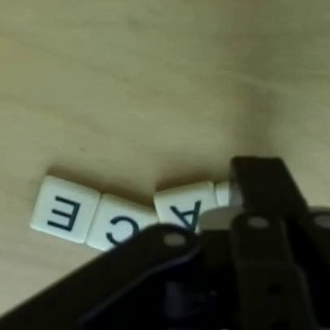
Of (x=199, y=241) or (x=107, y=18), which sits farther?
(x=107, y=18)

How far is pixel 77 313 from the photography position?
99 mm

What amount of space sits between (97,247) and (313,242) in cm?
8.6

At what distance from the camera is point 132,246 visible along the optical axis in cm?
12.0

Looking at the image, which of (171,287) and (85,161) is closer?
(171,287)

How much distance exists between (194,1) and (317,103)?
1.80 inches

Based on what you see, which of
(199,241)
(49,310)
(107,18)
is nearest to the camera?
(49,310)

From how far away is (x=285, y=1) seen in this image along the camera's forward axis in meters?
0.157

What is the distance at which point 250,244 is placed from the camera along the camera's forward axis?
12.1 centimetres

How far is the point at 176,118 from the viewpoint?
174 millimetres

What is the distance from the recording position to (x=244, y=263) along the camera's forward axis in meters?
0.108

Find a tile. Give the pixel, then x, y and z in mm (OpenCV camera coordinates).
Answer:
[184,202], at (6, 11, 183)

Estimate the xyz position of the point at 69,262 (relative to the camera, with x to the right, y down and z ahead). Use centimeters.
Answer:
(-3.1, 3.2, 20.0)

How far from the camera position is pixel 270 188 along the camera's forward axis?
5.86 inches

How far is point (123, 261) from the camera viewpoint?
0.114m

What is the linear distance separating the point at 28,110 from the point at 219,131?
2.22 inches

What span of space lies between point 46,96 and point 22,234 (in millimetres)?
49

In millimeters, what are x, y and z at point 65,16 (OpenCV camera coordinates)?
(-27, -41, 161)
